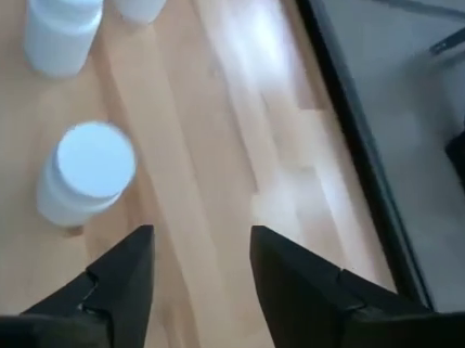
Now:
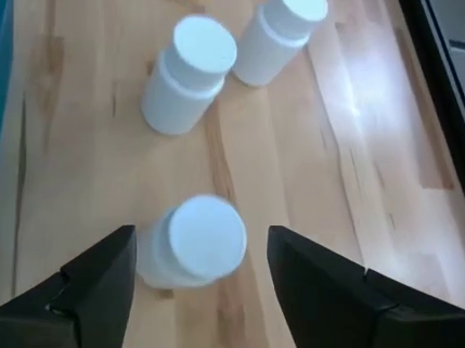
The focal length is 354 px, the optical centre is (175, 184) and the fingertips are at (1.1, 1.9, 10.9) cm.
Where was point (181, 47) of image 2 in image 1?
out of view
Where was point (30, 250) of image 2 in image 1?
out of view
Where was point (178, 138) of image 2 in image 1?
[68, 79]
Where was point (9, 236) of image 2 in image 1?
out of view
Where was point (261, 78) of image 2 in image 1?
[146, 13]
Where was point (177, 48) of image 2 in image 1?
out of view
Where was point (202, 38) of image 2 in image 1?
out of view
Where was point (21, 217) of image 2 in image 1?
out of view
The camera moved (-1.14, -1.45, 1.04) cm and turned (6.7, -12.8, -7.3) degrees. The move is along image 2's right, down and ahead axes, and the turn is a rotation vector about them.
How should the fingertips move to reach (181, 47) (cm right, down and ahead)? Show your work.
Same point in image 1: out of view, so can't triangulate
Depth ≈ 17.8 cm
Right of the camera = (x - centre x) * depth / focal length = (181 - 175) * 17.8 / 354 = 0.3 cm
Down from the camera = (y - centre y) * depth / focal length = (47 - 184) * 17.8 / 354 = -6.9 cm
From the fingertips = (right, down, depth) - fingertips = (0.3, -6.9, 17.8) - (1.1, 1.9, 10.9) = (-0.8, -8.8, 6.9) cm
Between the fingers? no
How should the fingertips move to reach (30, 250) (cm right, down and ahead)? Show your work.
Same point in image 1: out of view, so can't triangulate
Depth ≈ 19.1 cm
Right of the camera = (x - centre x) * depth / focal length = (30 - 175) * 19.1 / 354 = -7.8 cm
Down from the camera = (y - centre y) * depth / focal length = (250 - 184) * 19.1 / 354 = 3.6 cm
From the fingertips = (right, down, depth) - fingertips = (-7.8, 3.6, 19.1) - (1.1, 1.9, 10.9) = (-8.9, 1.7, 8.2) cm
Between the fingers? no
